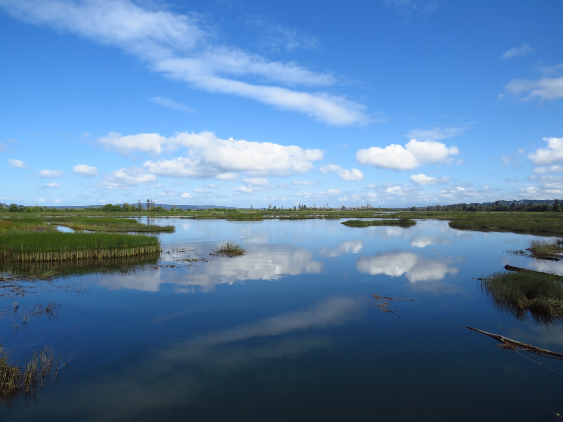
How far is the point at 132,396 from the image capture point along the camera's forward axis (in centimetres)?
622

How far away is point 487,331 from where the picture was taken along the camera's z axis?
9578 mm

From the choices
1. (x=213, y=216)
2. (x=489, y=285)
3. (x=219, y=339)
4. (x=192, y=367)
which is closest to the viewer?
(x=192, y=367)

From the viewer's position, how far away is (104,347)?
8.20 m

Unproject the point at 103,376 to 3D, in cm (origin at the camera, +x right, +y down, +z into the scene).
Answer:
(-371, 346, 686)

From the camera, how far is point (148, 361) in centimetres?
747

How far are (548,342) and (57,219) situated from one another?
201ft

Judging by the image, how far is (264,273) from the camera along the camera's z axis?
16375mm

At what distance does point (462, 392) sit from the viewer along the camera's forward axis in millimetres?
6469

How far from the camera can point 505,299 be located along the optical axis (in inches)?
475

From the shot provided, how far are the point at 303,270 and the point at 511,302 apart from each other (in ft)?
29.4

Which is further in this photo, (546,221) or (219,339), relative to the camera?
(546,221)

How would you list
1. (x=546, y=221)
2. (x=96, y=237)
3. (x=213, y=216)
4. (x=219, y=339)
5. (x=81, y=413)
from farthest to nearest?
(x=213, y=216) → (x=546, y=221) → (x=96, y=237) → (x=219, y=339) → (x=81, y=413)

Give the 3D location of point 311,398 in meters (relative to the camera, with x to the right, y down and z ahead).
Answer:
(0.57, 3.57, 6.25)

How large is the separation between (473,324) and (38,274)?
18.2 meters

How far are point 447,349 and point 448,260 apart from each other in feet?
46.8

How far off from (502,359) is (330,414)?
481 centimetres

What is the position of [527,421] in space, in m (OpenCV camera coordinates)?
(4.27, 3.66, 5.70)

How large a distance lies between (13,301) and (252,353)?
30.7ft

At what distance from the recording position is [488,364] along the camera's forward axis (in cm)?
752

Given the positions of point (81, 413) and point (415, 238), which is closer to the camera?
point (81, 413)

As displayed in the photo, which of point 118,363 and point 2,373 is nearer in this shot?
point 2,373

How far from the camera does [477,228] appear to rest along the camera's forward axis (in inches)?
1797
